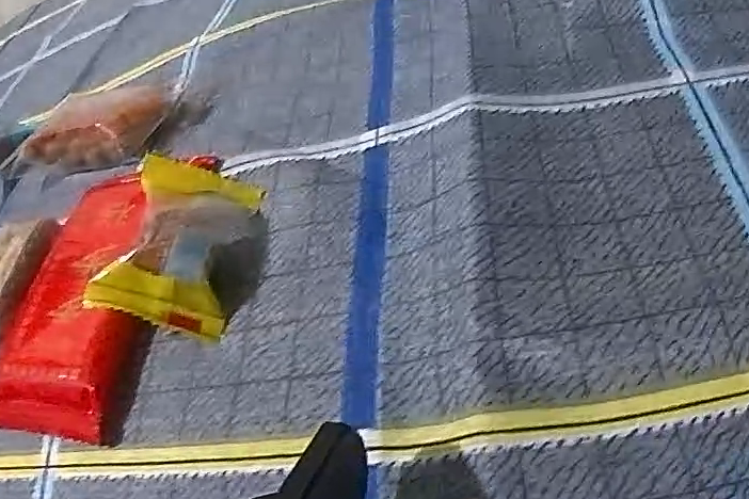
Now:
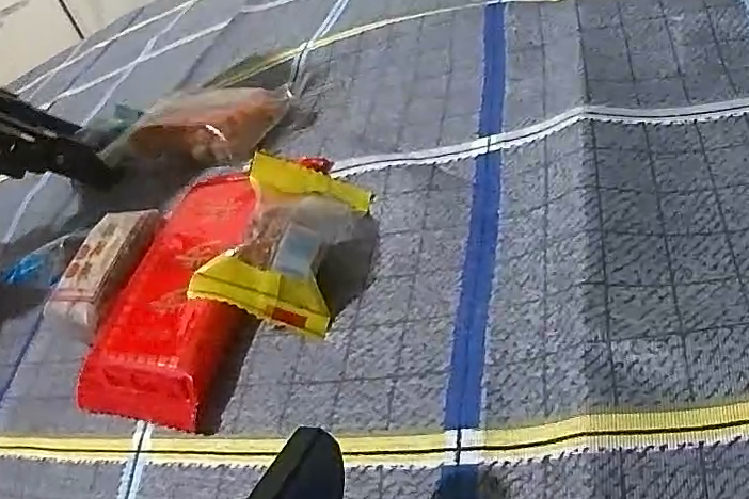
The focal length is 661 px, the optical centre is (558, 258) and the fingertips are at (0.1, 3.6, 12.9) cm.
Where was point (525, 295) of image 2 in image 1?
[416, 292]
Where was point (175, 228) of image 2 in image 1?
[70, 235]
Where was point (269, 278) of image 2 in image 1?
[163, 283]
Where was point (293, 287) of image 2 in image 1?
[187, 290]
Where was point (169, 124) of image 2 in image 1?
[64, 126]
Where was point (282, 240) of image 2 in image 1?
[174, 243]
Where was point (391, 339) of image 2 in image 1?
[284, 340]
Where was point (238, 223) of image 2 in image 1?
[131, 227]
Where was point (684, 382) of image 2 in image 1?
[578, 377]
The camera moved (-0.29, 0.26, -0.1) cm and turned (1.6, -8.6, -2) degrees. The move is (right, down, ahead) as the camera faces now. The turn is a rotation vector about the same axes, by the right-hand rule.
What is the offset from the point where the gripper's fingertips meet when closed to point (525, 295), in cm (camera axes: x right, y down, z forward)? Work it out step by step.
In image 1: (416, 292)
Lens distortion: too large to triangulate
Estimated depth ~ 16.5 cm
Right of the camera = (x - centre x) * depth / focal length = (525 - 558) * 16.5 / 661 = -0.8 cm
Down from the camera = (y - centre y) * depth / focal length = (295 - 258) * 16.5 / 661 = 0.9 cm
From the fingertips = (right, down, depth) - fingertips = (-0.8, 0.9, 16.5) - (0.1, 3.6, 12.9) = (-0.9, -2.7, 3.6) cm
Between the fingers? no
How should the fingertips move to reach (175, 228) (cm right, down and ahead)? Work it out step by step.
In image 1: (70, 235)
Lens distortion: too large to triangulate
Estimated depth ~ 20.5 cm
Right of the camera ~ -13.5 cm
Down from the camera ~ -1.1 cm
From the fingertips = (right, down, depth) - fingertips = (-13.5, -1.1, 20.5) - (0.1, 3.6, 12.9) = (-13.6, -4.7, 7.6) cm
Between the fingers? no
